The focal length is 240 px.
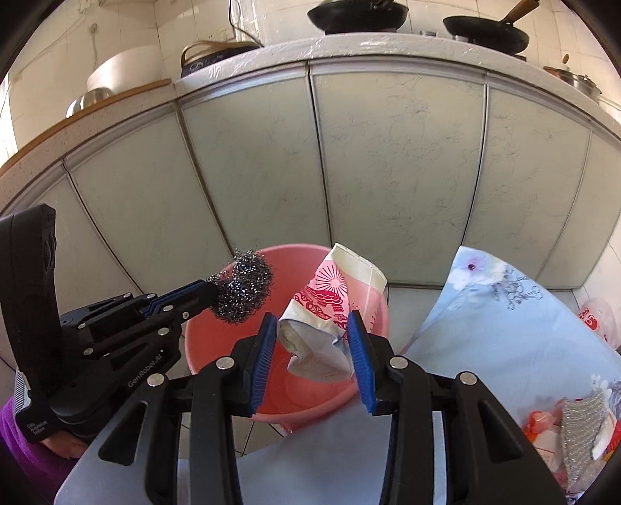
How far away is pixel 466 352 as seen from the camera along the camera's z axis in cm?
18.1

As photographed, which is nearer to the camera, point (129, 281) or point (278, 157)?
point (129, 281)

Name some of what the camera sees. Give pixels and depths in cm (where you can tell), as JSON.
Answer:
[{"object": "pink bucket", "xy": [202, 349], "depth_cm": 23.5}, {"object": "pale blue flowered cloth", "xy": [504, 330], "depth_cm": 18.4}, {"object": "crushed paper cup", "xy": [330, 306], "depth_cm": 13.0}, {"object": "scouring cloth", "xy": [578, 431]}]

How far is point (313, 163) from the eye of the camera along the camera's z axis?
554 mm

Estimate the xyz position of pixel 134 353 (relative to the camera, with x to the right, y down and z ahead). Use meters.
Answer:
(-0.090, 0.049, 0.089)

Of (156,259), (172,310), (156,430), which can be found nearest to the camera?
(156,430)

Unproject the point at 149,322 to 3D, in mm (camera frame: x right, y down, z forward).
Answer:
(-95, 38, 112)

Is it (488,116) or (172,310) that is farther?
(488,116)

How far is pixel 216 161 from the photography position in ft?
1.968

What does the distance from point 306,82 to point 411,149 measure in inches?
10.79

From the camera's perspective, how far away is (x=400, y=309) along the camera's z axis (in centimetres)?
73.0

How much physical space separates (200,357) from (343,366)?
0.176m

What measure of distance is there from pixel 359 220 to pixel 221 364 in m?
0.601

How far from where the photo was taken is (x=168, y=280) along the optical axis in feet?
1.836

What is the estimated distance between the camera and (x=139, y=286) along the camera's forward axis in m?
0.461

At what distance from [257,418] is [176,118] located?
69.2cm

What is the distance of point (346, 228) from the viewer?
0.667m

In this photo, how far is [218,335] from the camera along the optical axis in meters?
0.277
